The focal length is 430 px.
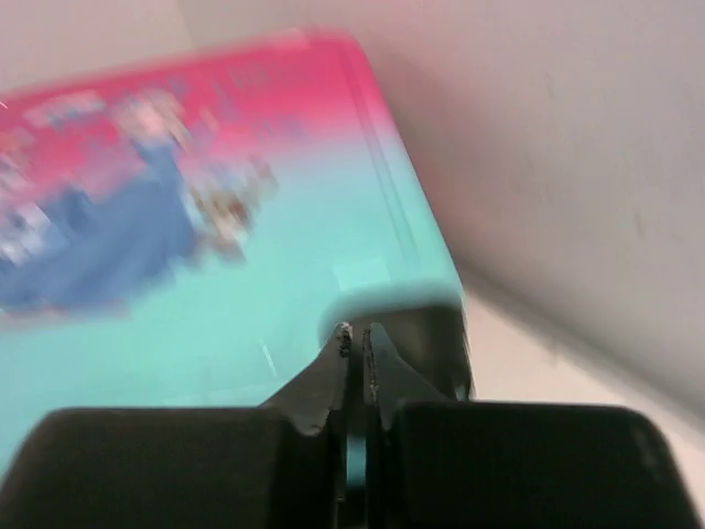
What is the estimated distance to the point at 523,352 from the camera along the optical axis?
1.359 feet

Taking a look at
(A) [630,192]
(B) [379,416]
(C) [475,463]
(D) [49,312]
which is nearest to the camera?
(C) [475,463]

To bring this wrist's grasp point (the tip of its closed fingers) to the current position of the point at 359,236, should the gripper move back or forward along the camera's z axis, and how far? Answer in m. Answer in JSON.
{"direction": "forward", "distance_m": 0.076}

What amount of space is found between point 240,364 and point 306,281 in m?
0.049

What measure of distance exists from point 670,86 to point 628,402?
26.2 centimetres

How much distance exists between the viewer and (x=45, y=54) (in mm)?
601

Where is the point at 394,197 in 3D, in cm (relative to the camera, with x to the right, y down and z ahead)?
(2.1, -4.1, 24.0)

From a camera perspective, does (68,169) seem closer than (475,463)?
No

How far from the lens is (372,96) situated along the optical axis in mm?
309

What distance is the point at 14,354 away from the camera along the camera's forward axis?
0.682 feet

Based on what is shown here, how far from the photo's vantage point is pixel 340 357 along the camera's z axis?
0.111 metres

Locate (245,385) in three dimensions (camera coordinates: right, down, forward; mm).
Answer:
(-49, 50, 188)

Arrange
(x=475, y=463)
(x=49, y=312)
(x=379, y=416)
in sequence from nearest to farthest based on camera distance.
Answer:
(x=475, y=463) < (x=379, y=416) < (x=49, y=312)

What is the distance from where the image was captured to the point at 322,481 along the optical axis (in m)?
0.054

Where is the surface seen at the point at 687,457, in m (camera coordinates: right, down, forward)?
(0.264, 0.148, 0.339)

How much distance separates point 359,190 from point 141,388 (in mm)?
150

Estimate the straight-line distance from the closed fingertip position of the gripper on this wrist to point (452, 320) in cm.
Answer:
6.2

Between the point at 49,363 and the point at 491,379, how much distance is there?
342 millimetres

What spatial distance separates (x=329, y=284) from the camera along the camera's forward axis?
20.9cm

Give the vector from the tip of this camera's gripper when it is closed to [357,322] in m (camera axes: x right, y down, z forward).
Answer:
(0.002, 0.000, 0.045)

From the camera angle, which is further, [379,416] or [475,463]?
[379,416]

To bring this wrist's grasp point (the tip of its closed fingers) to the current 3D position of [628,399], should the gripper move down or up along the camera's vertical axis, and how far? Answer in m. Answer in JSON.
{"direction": "down", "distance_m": 0.089}

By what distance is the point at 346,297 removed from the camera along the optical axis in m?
0.205

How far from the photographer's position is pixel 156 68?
37.2 centimetres

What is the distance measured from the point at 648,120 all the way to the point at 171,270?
296 millimetres

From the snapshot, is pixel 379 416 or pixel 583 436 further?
pixel 379 416

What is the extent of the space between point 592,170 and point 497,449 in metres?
0.334
